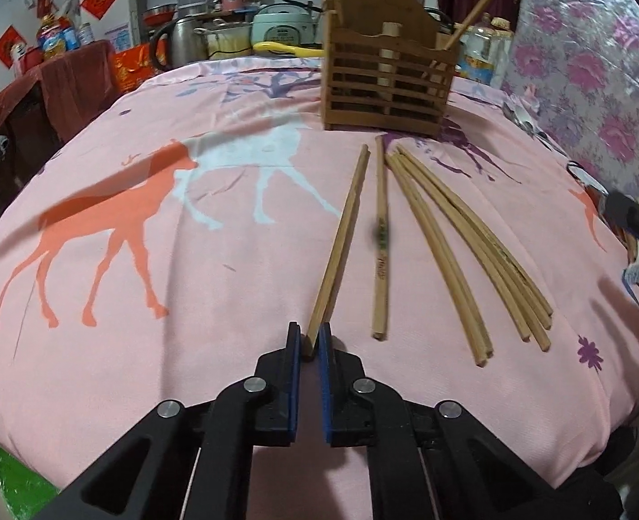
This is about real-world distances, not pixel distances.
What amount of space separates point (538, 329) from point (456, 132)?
29.1 cm

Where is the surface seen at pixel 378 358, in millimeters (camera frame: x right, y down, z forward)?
(28, 46, 123)

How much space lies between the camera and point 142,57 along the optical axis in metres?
1.215

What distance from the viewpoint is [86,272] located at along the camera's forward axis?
0.137 meters

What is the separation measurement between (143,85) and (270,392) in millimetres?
695

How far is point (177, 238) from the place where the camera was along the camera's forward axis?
162mm

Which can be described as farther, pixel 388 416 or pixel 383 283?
pixel 383 283

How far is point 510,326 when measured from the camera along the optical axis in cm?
13.6

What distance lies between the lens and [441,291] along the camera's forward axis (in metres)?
0.151

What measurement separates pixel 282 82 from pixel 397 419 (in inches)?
19.39

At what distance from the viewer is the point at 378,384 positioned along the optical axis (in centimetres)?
7.9

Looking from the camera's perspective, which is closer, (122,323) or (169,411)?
(169,411)

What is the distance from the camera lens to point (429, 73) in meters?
0.235

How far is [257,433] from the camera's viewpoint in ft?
0.206

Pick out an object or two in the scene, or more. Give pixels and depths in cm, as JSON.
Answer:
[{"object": "wooden slatted utensil holder", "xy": [387, 84], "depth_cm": 24.9}, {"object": "pink deer-print tablecloth", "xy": [126, 234], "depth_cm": 16.1}]

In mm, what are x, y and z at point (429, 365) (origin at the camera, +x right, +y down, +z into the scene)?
(54, 51, 121)

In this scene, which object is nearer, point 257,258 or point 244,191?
point 257,258

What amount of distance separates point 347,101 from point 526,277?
0.784 ft
